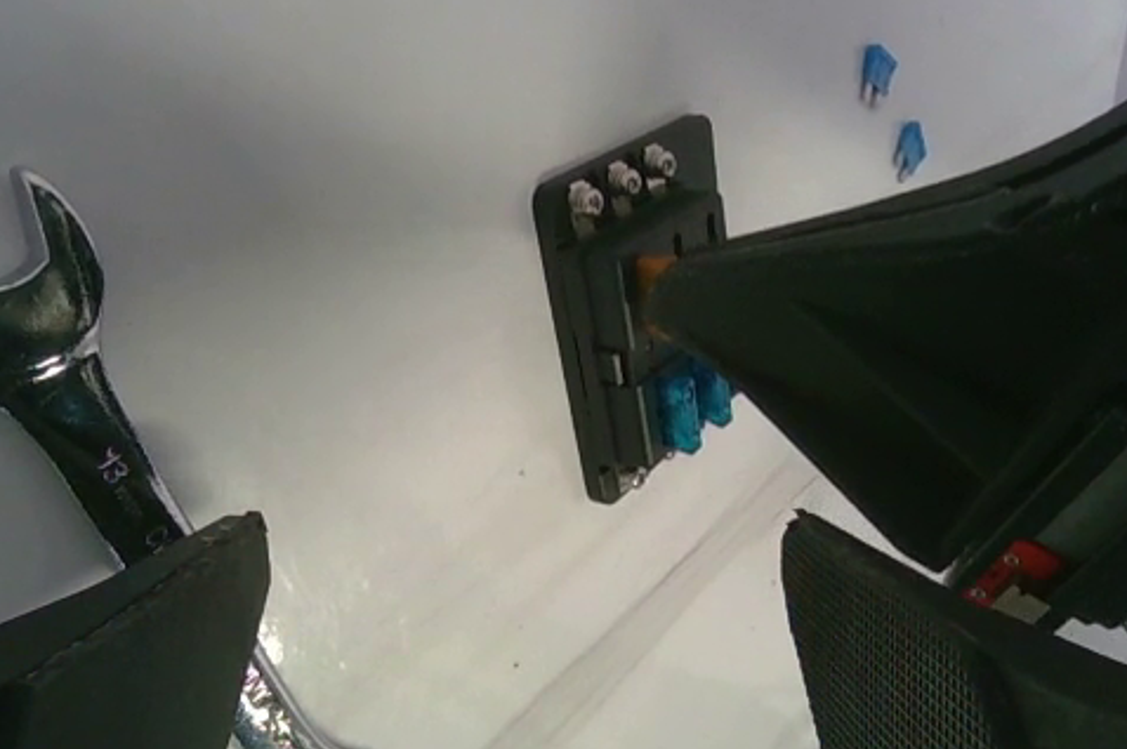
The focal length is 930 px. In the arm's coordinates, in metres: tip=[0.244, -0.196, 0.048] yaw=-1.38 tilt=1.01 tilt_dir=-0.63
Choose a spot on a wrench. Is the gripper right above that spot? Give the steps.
Wrench: pixel (22, 337)
Going straight down, the gripper lands at: (322, 470)
Offset right in the picture ≈ -0.052 m
Offset up in the picture ≈ 0.033 m
Picture right, in the arm's axes = (cos(yaw), sin(yaw)) = (cos(-1.38), sin(-1.38)) = (0.190, -0.982)
Picture up, in the arm's axes = (-sin(yaw), cos(yaw)) = (0.982, 0.190)
Move = offset right · picture right + offset up · picture up = -0.052 · (0.190, -0.982) + 0.033 · (0.982, 0.190) = (0.023, 0.057) m
New position = tip + move = (0.244, -0.196) + (0.023, 0.057) = (0.267, -0.139) m
Distance to move = √(0.023² + 0.057²) = 0.061 m
Lined up (within 0.02 m)? 0.061 ≥ 0.02, so no
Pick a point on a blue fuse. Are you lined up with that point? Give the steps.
Blue fuse: pixel (673, 387)
Going straight down, the gripper lands at: (322, 470)
Offset right in the picture ≈ 0.087 m
Offset up in the picture ≈ 0.004 m
Picture right, in the arm's axes = (cos(yaw), sin(yaw)) = (cos(-1.38), sin(-1.38)) = (0.190, -0.982)
Picture up, in the arm's axes = (-sin(yaw), cos(yaw)) = (0.982, 0.190)
Move = offset right · picture right + offset up · picture up = 0.087 · (0.190, -0.982) + 0.004 · (0.982, 0.190) = (0.020, -0.085) m
New position = tip + move = (0.244, -0.196) + (0.020, -0.085) = (0.264, -0.281) m
Distance to move = √(0.020² + (-0.085)²) = 0.087 m
Lined up (within 0.02 m)? 0.087 ≥ 0.02, so no
